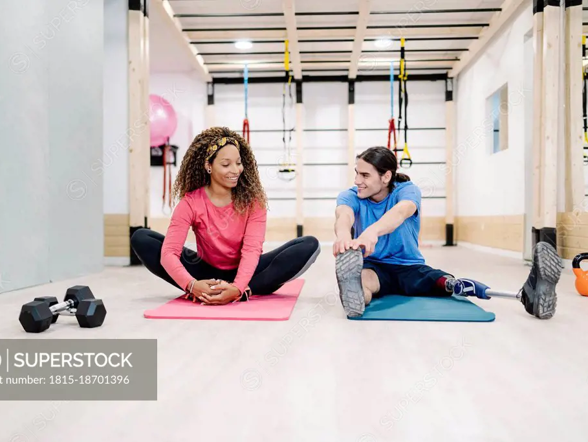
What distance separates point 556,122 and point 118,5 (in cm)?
383

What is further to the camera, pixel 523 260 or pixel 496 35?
pixel 496 35

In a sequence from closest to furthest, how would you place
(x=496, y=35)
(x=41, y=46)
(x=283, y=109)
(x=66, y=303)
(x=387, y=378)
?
1. (x=387, y=378)
2. (x=66, y=303)
3. (x=41, y=46)
4. (x=496, y=35)
5. (x=283, y=109)

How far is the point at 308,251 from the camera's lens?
7.23 ft

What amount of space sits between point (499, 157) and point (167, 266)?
4.26 meters

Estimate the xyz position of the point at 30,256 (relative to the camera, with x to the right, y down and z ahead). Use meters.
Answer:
(-1.52, 0.20, 2.78)

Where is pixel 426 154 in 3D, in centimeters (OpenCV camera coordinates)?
(194, -97, 698)

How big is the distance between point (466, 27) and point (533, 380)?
5079 millimetres

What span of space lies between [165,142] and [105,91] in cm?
227

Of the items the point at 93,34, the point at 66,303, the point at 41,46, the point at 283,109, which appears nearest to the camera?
the point at 66,303

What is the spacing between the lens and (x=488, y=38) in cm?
538

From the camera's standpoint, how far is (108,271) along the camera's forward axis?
376cm

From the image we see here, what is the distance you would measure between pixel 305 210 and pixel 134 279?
4.02m

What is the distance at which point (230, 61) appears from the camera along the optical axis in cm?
646

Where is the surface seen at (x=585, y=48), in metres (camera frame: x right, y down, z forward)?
(2.24, -1.32, 3.66)

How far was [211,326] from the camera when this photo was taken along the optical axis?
1.75 metres

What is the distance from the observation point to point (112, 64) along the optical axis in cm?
431

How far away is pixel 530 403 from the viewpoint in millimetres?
1020

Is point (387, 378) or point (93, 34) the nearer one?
point (387, 378)

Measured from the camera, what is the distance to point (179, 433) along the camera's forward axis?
0.88m

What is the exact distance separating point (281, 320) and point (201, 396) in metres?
0.80

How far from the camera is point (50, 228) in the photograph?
296 cm

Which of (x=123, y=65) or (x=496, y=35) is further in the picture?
(x=496, y=35)
